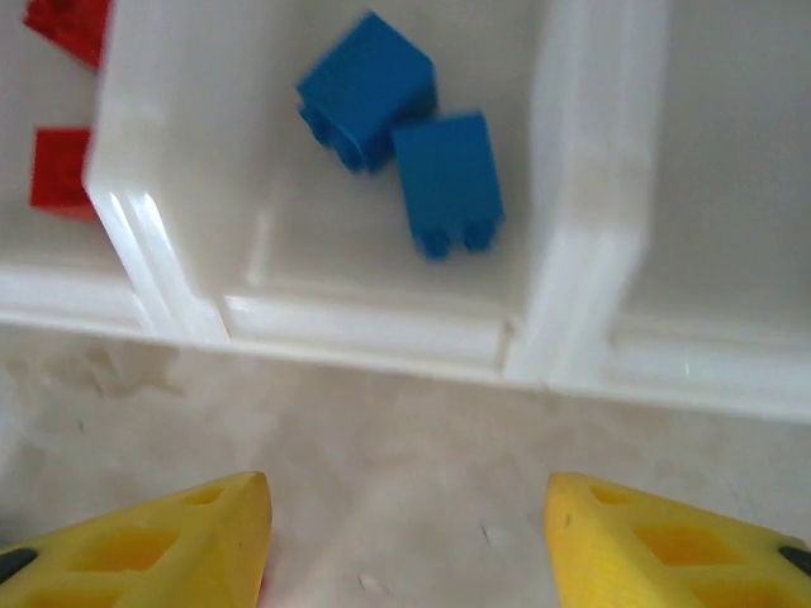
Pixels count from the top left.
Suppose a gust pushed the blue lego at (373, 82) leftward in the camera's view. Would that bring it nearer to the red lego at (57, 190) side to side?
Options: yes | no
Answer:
yes
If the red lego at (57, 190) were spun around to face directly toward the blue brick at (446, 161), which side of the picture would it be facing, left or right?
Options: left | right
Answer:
right
